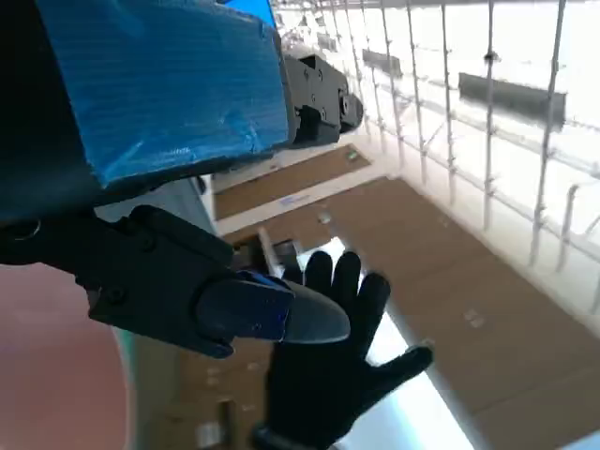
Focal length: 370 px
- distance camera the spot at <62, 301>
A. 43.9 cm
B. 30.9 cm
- B. 30.9 cm
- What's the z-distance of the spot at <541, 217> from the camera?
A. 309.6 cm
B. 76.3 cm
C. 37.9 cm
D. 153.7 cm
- A. 309.6 cm
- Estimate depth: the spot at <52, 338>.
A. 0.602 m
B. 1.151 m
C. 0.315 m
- C. 0.315 m
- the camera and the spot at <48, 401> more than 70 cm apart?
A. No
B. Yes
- A. No
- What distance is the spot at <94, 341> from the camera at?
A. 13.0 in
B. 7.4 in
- A. 13.0 in
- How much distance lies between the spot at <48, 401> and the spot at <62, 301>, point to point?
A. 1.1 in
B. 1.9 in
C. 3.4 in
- C. 3.4 in
